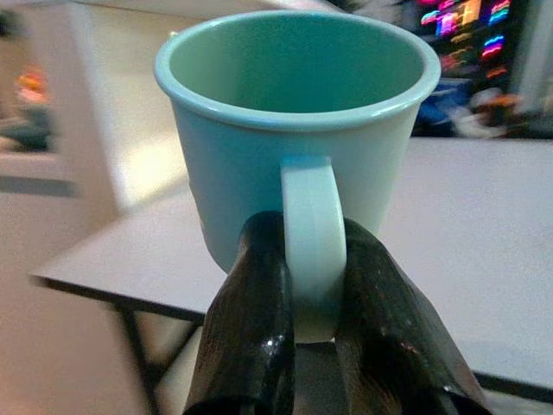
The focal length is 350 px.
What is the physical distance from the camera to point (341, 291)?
0.069 meters

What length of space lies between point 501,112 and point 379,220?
0.923 m

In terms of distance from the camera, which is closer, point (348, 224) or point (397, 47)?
point (348, 224)

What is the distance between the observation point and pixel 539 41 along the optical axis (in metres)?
1.032

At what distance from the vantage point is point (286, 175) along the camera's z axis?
3.04 inches

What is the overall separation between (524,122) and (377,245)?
3.216 feet

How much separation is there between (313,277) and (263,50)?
9.8 centimetres

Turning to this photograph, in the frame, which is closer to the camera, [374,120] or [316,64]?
[374,120]

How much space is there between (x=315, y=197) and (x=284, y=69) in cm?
8.5

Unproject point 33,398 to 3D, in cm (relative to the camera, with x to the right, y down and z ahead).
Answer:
(-60.2, 47.8, 85.6)

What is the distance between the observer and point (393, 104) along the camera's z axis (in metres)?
0.079

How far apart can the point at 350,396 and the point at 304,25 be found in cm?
11.9

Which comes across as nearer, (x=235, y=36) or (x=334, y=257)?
(x=334, y=257)

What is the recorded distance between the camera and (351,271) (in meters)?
0.067

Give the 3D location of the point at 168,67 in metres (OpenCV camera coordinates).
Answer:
(-0.030, -0.038, 0.095)

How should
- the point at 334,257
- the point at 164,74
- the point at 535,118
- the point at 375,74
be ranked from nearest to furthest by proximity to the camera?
the point at 334,257 → the point at 164,74 → the point at 375,74 → the point at 535,118

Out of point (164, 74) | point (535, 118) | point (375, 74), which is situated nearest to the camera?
point (164, 74)

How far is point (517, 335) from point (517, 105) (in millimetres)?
827

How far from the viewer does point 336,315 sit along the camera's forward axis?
71mm

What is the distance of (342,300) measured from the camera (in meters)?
0.069

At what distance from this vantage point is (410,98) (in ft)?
0.267

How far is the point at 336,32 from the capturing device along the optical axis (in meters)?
0.126

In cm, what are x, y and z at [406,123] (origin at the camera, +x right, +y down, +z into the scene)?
(3.2, -2.0, 8.7)
